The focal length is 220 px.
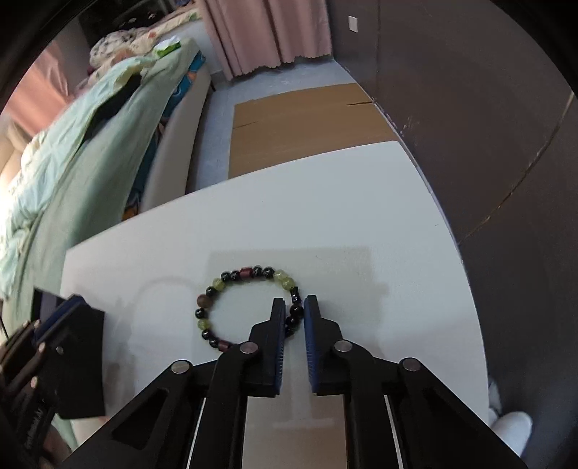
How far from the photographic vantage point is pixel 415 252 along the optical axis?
12.5 cm

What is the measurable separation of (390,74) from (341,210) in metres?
0.85

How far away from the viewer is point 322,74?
3.304 feet

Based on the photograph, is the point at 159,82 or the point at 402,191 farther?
the point at 159,82

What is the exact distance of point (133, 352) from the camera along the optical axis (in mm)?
134

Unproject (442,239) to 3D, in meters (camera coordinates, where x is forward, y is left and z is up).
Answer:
(0.123, -0.099, 0.006)

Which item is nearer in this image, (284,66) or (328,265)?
(328,265)

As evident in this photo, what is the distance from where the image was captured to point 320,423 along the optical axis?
0.327ft

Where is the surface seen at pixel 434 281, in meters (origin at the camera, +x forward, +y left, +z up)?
(0.116, -0.088, -0.020)

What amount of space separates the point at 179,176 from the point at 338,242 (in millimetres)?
673

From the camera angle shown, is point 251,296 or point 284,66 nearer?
point 251,296

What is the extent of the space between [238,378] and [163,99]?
0.82 meters

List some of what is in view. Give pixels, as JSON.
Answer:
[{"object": "green-and-black beaded bracelet", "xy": [216, 283]}]

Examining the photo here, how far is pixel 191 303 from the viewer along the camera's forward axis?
0.14m

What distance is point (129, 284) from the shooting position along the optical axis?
0.16 m

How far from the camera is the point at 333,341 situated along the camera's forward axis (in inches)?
3.37

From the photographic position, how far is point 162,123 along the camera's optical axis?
569 mm

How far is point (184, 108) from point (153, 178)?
0.42 metres
